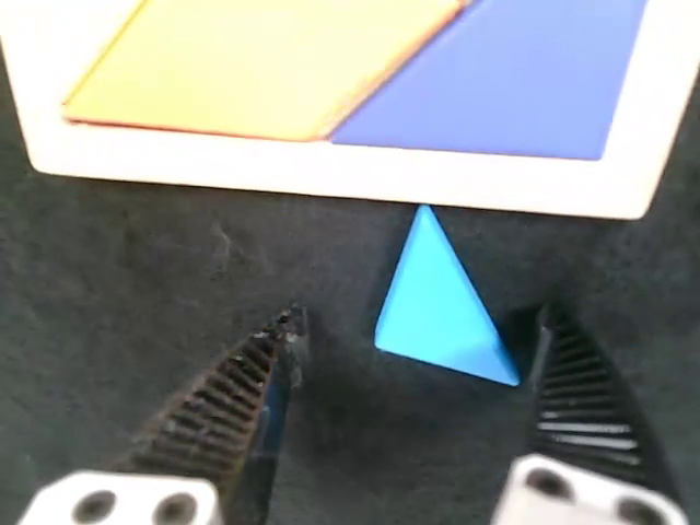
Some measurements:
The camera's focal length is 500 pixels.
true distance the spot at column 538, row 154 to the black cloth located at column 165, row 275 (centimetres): 8.9
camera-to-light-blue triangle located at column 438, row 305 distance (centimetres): 11.4
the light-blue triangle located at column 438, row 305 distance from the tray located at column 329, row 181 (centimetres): 3.8
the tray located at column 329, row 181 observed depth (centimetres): 10.3
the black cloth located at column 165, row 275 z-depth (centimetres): 12.2
